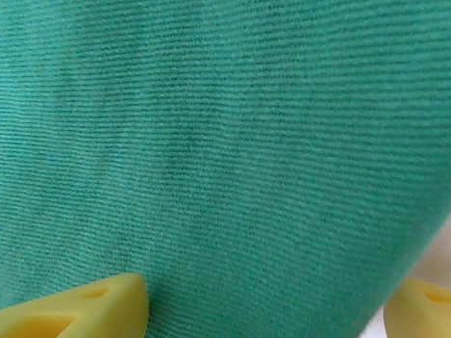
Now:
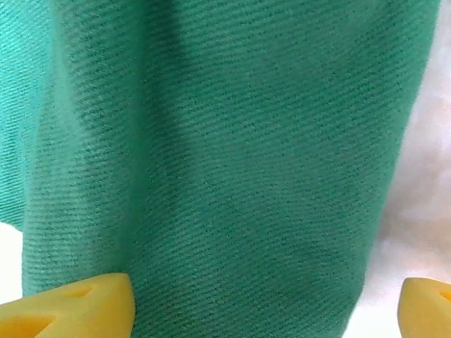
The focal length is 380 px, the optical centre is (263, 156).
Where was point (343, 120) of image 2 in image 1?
moved
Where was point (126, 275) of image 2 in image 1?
on the gripper
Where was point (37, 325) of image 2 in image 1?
on the gripper
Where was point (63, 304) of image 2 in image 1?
on the gripper
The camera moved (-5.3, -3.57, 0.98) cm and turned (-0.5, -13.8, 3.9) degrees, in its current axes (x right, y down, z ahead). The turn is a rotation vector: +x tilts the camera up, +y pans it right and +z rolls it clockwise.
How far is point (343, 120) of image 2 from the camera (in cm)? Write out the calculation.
In image 1: it moved, so can't triangulate
Depth ≈ 8.4 cm
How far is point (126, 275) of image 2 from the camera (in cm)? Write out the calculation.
In image 1: it moves with the camera, so can't triangulate
Depth ≈ 9.0 cm
